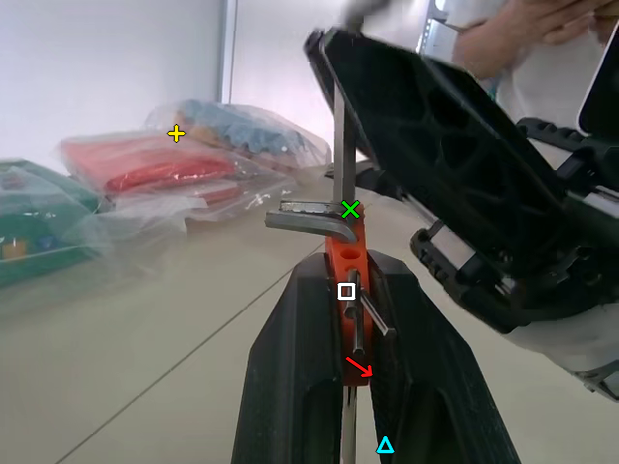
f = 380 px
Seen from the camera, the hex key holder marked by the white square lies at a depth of 3.0 inches.
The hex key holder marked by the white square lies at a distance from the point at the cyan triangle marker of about 1.1 inches.
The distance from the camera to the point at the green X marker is 3.5 inches.
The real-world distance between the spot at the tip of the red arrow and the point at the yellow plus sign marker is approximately 24.9 inches.
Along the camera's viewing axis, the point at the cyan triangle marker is 2.6 inches out.
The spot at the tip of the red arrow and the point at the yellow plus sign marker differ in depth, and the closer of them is the spot at the tip of the red arrow.
